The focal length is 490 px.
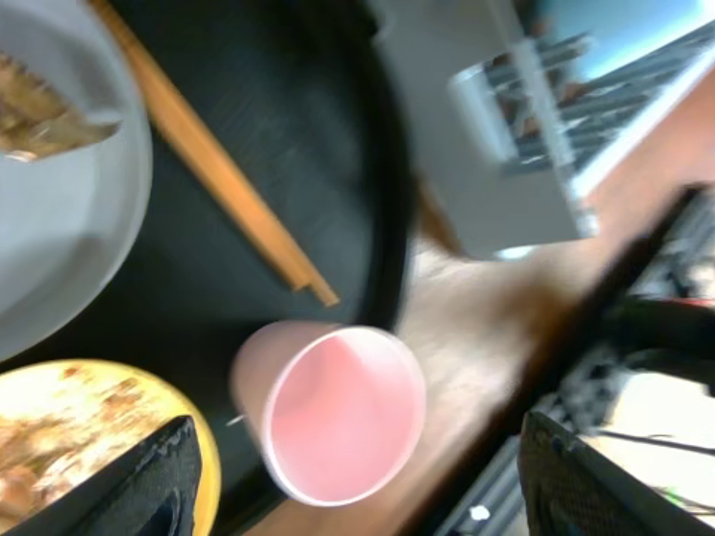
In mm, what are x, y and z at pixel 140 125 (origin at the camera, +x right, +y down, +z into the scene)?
(-100, -65, 223)

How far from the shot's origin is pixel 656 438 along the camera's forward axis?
486 mm

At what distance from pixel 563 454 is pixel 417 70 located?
0.245 m

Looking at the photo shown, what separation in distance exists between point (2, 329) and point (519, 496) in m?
0.352

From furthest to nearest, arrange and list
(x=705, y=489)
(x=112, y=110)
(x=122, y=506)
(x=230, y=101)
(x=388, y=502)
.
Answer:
(x=705, y=489), (x=388, y=502), (x=230, y=101), (x=112, y=110), (x=122, y=506)

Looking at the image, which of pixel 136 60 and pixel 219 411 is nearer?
pixel 136 60

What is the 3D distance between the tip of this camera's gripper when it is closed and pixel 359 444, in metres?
0.150

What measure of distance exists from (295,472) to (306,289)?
108 mm

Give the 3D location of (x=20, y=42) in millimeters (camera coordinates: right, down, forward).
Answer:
(-144, -97, 207)

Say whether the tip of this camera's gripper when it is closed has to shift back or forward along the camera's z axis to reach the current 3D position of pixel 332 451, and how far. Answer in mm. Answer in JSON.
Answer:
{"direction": "forward", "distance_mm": 141}

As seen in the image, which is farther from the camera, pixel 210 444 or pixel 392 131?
pixel 392 131

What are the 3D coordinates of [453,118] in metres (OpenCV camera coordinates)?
(0.055, -0.086, 0.278)

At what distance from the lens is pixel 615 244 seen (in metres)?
0.439

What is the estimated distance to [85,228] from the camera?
0.226 meters

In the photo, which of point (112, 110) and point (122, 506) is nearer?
point (122, 506)

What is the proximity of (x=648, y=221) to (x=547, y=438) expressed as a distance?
18.08 inches

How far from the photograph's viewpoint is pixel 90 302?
21.7 centimetres

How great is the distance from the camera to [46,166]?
217 millimetres

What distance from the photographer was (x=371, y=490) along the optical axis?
8.50 inches

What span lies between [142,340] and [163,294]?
2.5 cm

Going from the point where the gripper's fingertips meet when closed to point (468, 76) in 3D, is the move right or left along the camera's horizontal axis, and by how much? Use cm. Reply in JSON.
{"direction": "right", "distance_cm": 5.9}

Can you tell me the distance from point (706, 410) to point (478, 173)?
46.2 centimetres

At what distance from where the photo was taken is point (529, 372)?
15.52 inches

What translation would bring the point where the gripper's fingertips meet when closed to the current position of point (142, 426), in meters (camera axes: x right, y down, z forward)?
(-0.102, 0.042, 0.135)

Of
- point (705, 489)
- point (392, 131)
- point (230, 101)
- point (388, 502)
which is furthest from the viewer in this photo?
point (705, 489)

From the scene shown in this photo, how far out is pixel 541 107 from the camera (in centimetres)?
23.6

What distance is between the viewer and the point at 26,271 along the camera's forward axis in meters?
0.216
